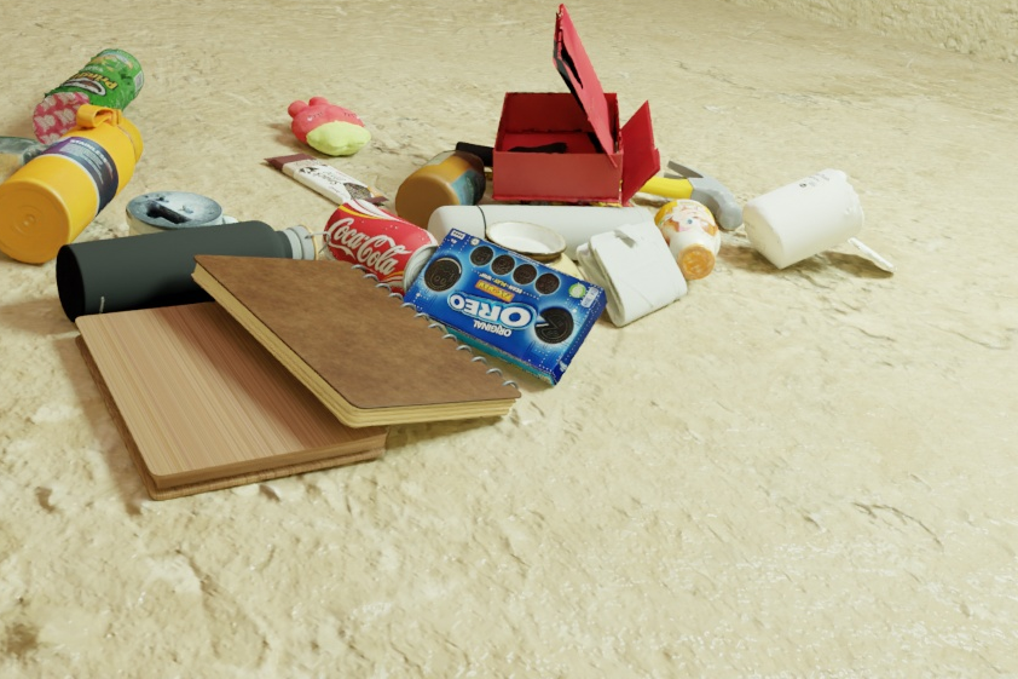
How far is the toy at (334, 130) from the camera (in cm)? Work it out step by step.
Edge pixels: (287, 108), (366, 146)
Physical span ≈ 10.5 cm
Apparent span = √((366 − 287)² + (146 − 108)²) = 88 px
Focal length ≈ 1110 px
Distance = focal length × physical span ÷ apparent span = 1110 × 10.5 ÷ 88 = 132.4 cm
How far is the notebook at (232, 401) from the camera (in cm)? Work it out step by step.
Edge pixels: (118, 428), (387, 428)
Physical span ≈ 18.9 cm
Apparent span = 387 − 118 = 269 px
Distance = focal length × physical span ÷ apparent span = 1110 × 18.9 ÷ 269 = 78.0 cm
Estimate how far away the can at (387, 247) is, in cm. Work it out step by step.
Edge pixels: (330, 216), (422, 268)
Physical span ≈ 9.3 cm
Apparent span = √((422 − 330)² + (268 − 216)²) = 106 px
Distance = focal length × physical span ÷ apparent span = 1110 × 9.3 ÷ 106 = 97.4 cm
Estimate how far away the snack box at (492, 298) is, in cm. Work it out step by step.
Edge pixels: (425, 262), (584, 340)
Physical span ≈ 14.3 cm
Apparent span = √((584 − 425)² + (340 − 262)²) = 177 px
Distance = focal length × physical span ÷ apparent span = 1110 × 14.3 ÷ 177 = 89.7 cm
